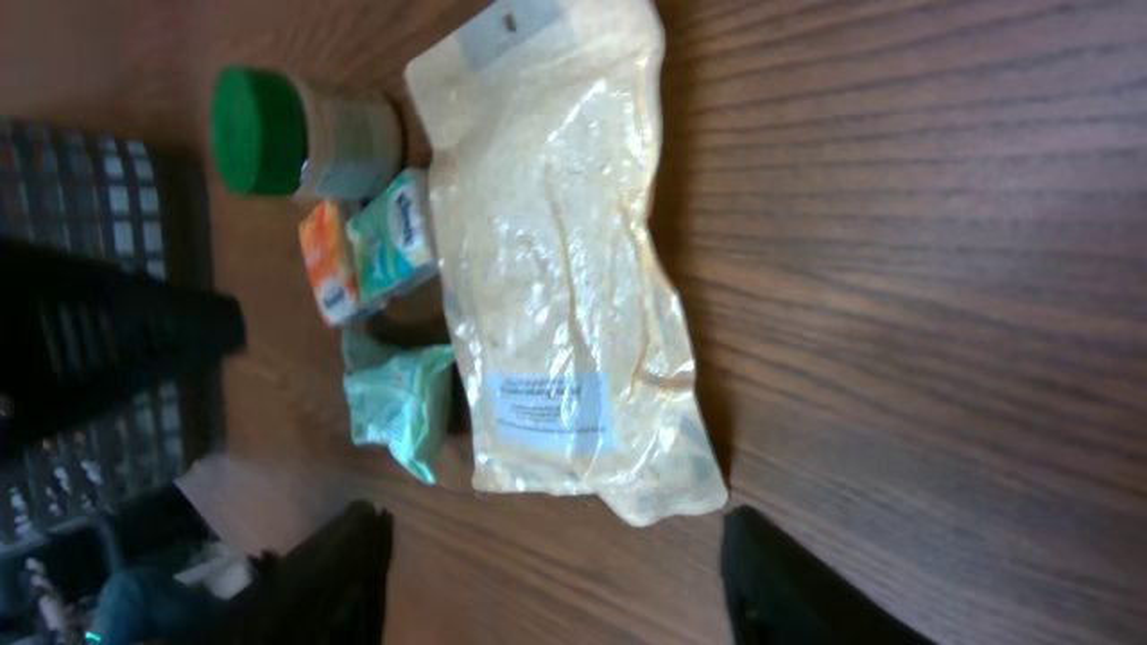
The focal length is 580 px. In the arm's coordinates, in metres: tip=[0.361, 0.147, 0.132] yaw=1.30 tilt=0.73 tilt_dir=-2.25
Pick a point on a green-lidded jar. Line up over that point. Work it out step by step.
Green-lidded jar: pixel (294, 131)
Spot straight below the gripper: (828, 372)
Offset right in the picture ≈ -0.246 m
Offset up in the picture ≈ 0.096 m
Picture right, in the arm's axes = (cos(yaw), sin(yaw)) = (cos(1.30), sin(1.30)) = (0.267, 0.964)
Picture up, in the arm's axes = (-sin(yaw), cos(yaw)) = (-0.964, 0.267)
Move = offset right × picture right + offset up × picture up = -0.246 × (0.267, 0.964) + 0.096 × (-0.964, 0.267) = (-0.158, -0.212) m
Goal = tip + move = (0.361, 0.147) + (-0.158, -0.212) = (0.203, -0.065) m
Length of the move = √((-0.158)² + (-0.212)²) = 0.264 m
Lined up already (within 0.02 m)? 0.264 ≥ 0.02, so no
